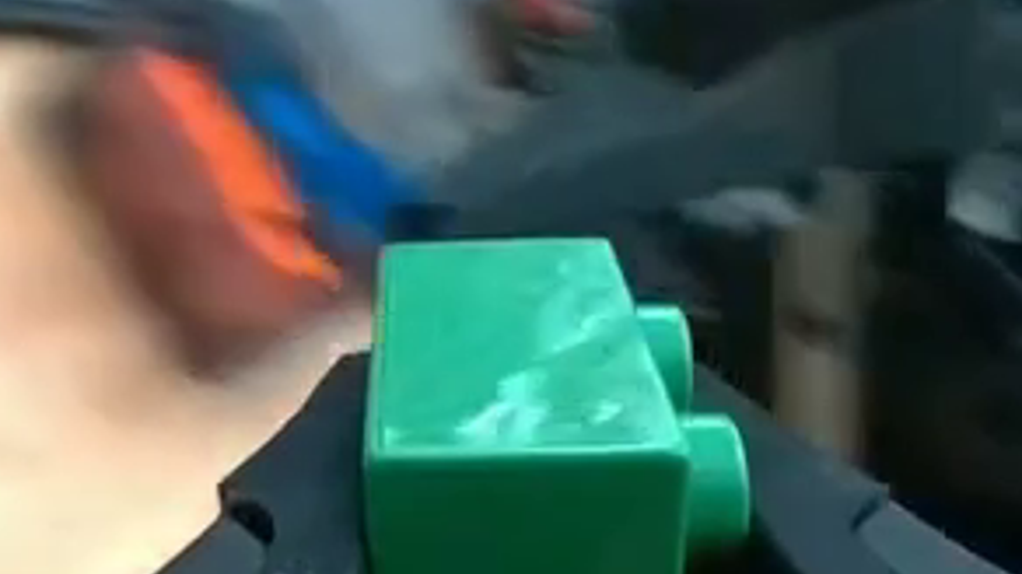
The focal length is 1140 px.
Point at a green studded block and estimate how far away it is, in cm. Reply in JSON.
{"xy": [530, 505], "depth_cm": 6.8}
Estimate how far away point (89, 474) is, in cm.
47.8
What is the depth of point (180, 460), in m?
0.530
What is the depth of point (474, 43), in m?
4.669
